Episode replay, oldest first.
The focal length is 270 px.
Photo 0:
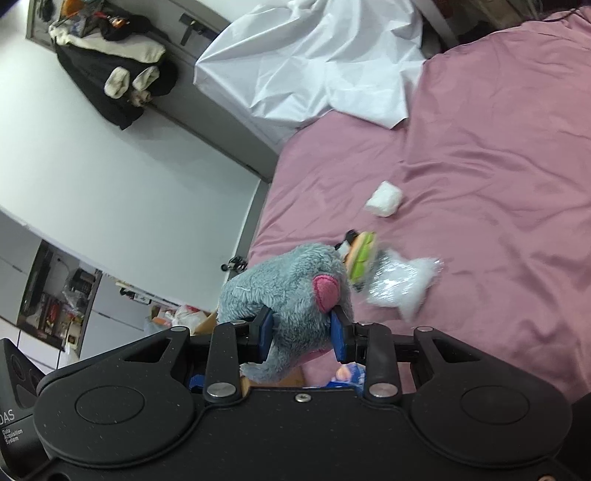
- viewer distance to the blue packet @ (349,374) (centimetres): 27.5
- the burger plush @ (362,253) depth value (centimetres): 28.8
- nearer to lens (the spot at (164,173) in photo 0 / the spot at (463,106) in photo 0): spot at (463,106) in photo 0
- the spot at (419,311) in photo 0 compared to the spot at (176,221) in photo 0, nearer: spot at (419,311) in photo 0
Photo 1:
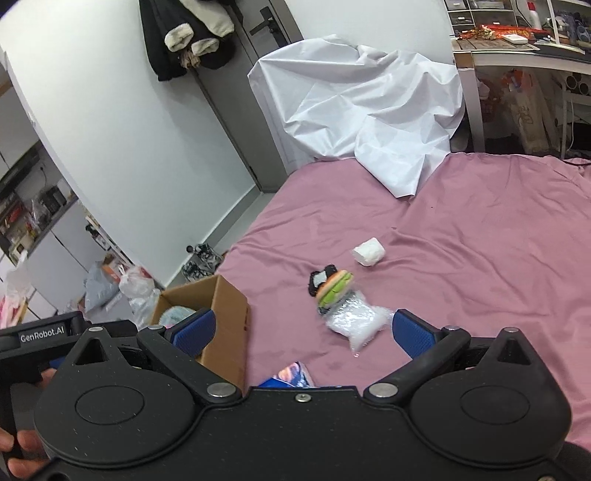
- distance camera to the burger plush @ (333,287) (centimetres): 35.3
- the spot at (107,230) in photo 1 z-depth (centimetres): 119.1
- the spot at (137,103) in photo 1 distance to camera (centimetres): 110.1
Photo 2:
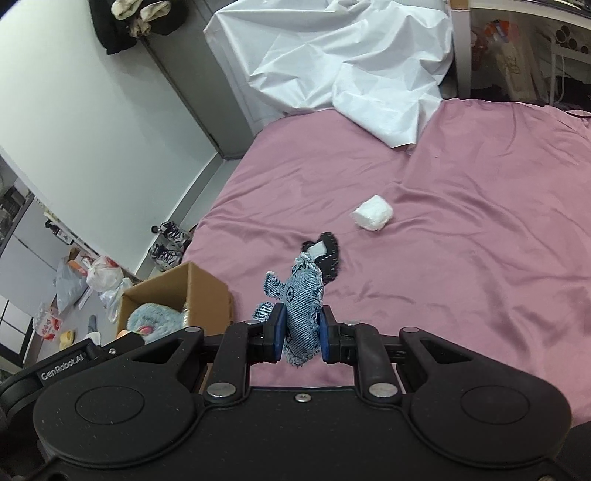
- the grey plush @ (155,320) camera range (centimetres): 31.7
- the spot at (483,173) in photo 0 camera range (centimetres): 25.4
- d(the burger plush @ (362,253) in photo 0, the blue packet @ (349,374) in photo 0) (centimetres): 13.3
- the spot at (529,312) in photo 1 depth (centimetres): 23.1
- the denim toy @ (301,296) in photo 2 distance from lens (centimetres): 13.2
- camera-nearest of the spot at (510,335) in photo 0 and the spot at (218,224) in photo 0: spot at (510,335) in photo 0
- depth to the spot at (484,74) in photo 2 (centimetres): 64.7
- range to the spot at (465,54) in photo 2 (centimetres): 42.7
